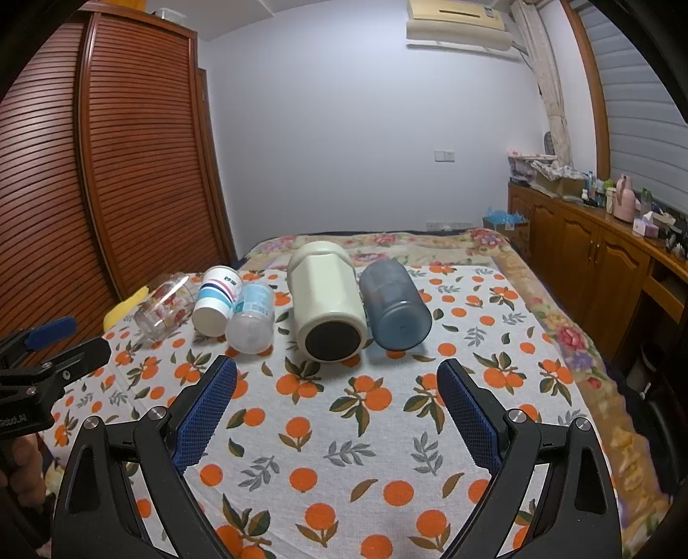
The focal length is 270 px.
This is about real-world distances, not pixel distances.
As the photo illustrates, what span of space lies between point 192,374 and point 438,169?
2171 mm

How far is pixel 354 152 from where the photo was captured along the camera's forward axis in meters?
1.935

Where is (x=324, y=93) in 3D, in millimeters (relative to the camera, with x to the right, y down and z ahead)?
(-96, -1532, 1711)

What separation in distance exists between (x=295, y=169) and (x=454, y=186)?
133.4cm

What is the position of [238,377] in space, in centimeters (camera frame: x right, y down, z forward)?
(-10.4, 9.8, 25.5)

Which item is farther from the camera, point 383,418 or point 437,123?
point 437,123

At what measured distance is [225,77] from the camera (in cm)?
167.3

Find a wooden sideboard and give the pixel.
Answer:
(602, 258)

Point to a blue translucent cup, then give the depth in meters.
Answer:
[395,307], 0.247 meters

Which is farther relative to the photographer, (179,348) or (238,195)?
(238,195)

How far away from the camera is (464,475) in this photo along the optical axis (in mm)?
139

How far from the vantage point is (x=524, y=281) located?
81.3cm

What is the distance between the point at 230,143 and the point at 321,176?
0.915 m

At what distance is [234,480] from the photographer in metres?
0.152

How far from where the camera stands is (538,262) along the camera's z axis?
4.777 feet

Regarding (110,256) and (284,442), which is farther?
(110,256)

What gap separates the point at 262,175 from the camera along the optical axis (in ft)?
6.961

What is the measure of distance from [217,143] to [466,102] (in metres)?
2.190

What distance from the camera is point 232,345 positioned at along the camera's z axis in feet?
0.915
